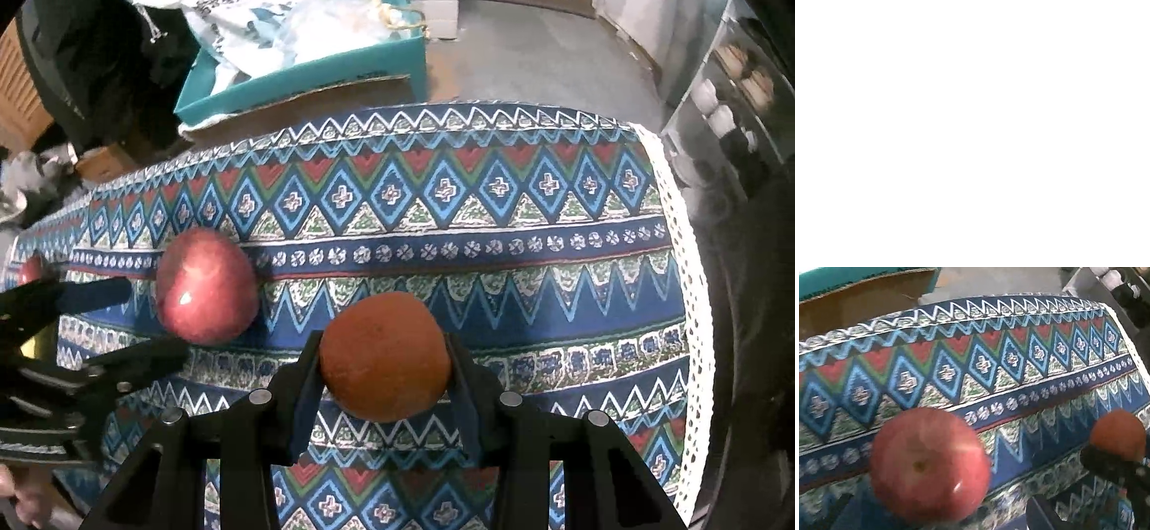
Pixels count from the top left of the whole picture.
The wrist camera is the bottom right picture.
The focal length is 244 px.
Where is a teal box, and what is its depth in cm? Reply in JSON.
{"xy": [832, 269], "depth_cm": 23.8}
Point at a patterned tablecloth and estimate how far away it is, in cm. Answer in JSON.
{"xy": [982, 370], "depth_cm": 21.1}
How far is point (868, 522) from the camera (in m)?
0.161
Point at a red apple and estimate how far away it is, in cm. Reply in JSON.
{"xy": [929, 463], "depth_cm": 12.4}
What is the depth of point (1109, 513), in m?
0.205
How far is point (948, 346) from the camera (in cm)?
19.8
